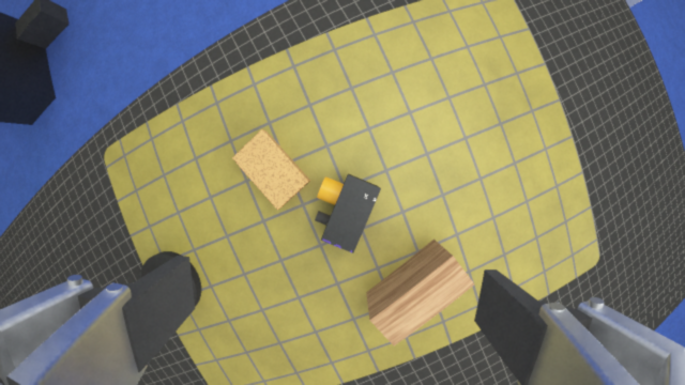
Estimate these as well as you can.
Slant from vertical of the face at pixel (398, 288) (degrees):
0 degrees
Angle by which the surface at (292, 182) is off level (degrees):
0 degrees
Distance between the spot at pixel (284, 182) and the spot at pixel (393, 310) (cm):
18.1 cm
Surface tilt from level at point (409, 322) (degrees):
0 degrees
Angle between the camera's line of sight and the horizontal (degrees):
85 degrees
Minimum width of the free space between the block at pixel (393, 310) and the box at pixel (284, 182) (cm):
14.6 cm
